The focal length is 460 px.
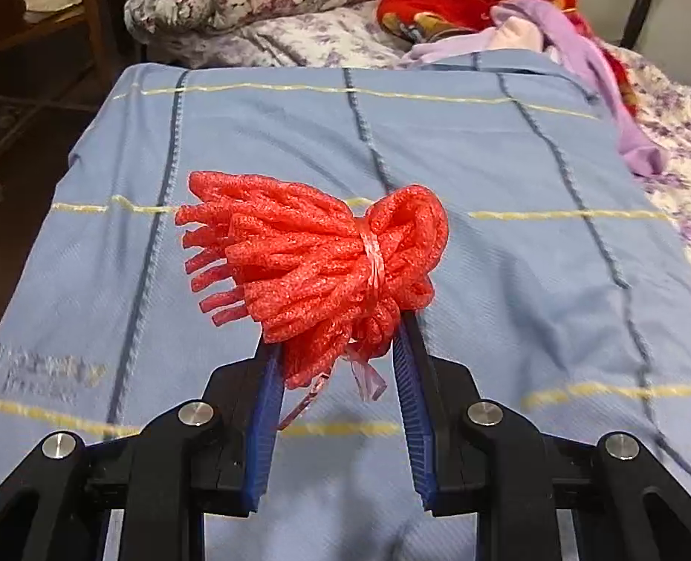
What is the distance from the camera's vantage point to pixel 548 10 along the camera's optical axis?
58.6 cm

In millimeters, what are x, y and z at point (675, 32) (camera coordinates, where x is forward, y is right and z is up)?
(1000, 1050, 728)

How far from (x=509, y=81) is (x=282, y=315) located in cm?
44.0

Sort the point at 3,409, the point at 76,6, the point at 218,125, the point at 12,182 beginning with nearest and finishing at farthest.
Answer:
the point at 3,409 < the point at 218,125 < the point at 76,6 < the point at 12,182

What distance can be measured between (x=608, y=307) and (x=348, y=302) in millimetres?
228

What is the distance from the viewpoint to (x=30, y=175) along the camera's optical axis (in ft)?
3.266

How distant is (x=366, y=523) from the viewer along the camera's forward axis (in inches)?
7.55

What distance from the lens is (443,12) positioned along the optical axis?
2.860 ft

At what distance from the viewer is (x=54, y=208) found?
290 millimetres

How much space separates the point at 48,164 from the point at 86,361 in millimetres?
1085

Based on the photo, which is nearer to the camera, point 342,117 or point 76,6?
point 342,117

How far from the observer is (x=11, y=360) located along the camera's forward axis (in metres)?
0.219

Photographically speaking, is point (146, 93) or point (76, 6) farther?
point (76, 6)

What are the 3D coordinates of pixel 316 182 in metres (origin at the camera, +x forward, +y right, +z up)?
(0.318, -0.020, 0.069)

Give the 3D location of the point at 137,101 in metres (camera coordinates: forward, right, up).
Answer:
(0.368, -0.193, 0.160)

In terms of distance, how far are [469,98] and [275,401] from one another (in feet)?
1.275

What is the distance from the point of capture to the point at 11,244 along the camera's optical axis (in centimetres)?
87.7

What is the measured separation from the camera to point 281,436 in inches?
8.47

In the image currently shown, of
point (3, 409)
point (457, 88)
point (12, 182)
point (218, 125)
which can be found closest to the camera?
point (3, 409)

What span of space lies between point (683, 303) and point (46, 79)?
1818mm

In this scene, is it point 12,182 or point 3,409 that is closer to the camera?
point 3,409

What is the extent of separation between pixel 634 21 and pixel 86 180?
1.278m

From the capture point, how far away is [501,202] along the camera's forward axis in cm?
31.8
